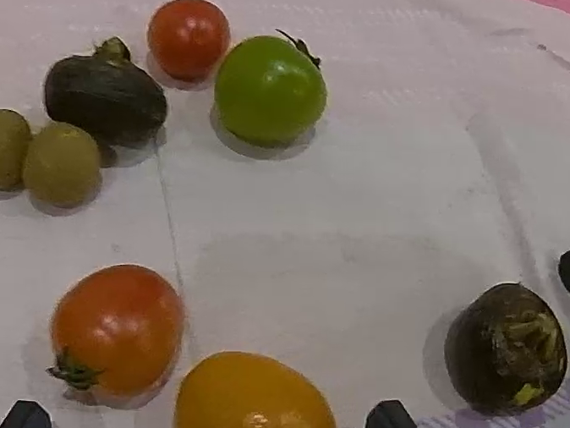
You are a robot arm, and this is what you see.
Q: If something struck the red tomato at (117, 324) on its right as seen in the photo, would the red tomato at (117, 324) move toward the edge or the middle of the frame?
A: the edge
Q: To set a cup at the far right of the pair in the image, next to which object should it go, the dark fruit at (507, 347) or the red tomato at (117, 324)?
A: the dark fruit
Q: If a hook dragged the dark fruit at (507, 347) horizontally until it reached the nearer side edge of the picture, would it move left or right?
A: right
